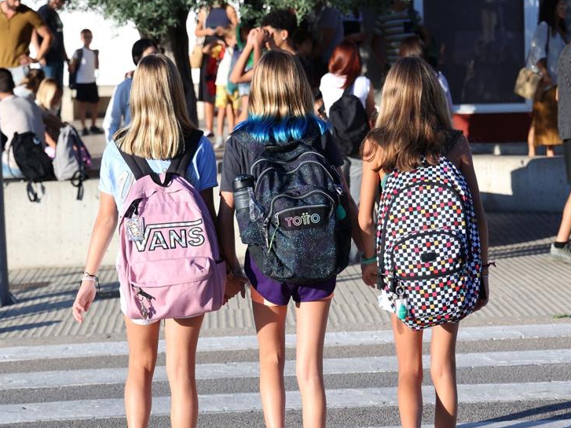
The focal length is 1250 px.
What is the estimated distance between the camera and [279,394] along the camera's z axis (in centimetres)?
521

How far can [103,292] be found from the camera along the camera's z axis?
33.0 ft

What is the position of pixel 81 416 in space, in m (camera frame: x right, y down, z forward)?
(-1.07, 1.07, 6.58)

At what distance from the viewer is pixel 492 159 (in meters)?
12.8

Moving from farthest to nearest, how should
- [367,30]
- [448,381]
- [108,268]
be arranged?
[367,30]
[108,268]
[448,381]

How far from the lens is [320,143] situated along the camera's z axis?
16.9 ft

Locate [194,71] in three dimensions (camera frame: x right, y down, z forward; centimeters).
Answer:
(-162, -254, 2213)

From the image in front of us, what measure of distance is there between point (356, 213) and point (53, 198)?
20.5ft

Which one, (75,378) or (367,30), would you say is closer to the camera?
(75,378)

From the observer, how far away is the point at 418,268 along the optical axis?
4.79 metres

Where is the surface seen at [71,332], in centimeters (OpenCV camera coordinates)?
(-150, 83, 876)

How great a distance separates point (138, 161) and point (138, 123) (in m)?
0.16

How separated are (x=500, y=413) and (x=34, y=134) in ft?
19.8

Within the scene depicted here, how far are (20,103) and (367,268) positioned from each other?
7.15m

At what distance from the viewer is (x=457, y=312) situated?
4780 millimetres

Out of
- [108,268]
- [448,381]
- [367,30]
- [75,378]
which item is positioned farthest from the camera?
[367,30]

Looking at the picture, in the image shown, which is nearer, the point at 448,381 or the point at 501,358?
the point at 448,381

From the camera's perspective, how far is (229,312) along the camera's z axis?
30.5ft

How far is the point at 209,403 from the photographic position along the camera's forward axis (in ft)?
22.2

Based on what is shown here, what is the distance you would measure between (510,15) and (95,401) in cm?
1056

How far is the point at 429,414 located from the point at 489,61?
10.3 metres

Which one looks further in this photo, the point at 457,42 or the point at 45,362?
the point at 457,42

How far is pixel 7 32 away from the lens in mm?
14465
